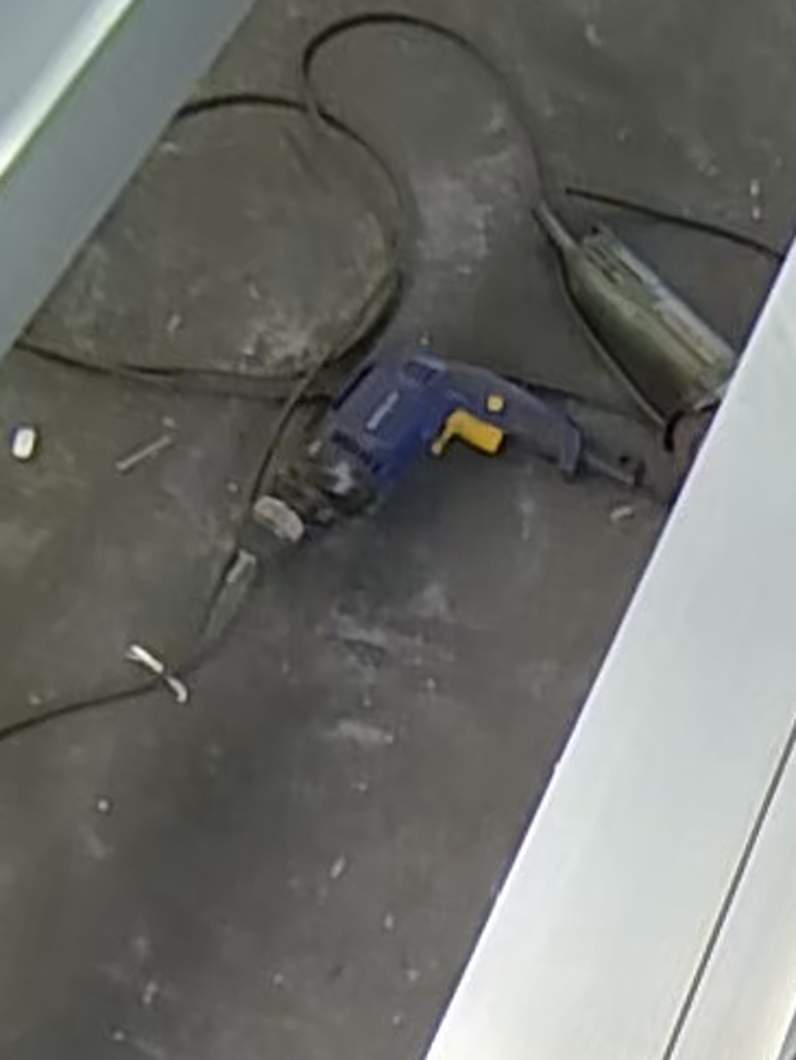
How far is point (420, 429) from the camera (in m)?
1.101
